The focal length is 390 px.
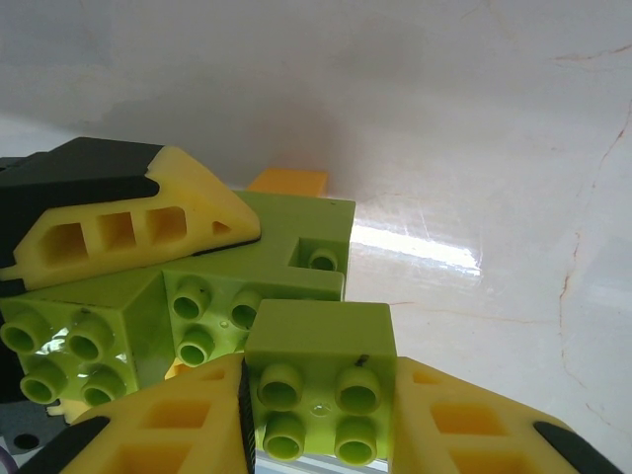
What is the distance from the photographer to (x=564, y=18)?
0.498 feet

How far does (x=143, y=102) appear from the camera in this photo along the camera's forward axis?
19.3 centimetres

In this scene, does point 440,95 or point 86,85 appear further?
point 86,85

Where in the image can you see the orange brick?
[288,180]

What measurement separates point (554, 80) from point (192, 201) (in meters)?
0.156

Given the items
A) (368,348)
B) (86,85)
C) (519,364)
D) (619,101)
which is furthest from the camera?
(519,364)

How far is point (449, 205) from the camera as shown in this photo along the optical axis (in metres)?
0.190

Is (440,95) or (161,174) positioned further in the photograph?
(440,95)

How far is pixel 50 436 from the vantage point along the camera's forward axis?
0.363 ft

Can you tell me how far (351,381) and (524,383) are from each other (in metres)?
0.200

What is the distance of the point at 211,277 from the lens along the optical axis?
0.101 metres

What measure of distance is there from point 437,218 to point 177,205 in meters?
0.135

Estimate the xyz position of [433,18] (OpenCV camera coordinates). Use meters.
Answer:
(0.049, -0.090, 0.159)

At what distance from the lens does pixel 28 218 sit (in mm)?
87

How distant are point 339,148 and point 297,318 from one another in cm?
11.7

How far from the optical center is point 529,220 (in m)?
0.187

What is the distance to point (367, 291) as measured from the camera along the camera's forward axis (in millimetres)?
219

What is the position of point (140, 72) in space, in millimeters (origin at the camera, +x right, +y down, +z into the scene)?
(-84, -80, 187)

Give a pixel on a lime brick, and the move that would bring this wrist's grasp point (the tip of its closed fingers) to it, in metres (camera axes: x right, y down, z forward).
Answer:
[321, 346], offset (0.000, -0.011, -0.013)
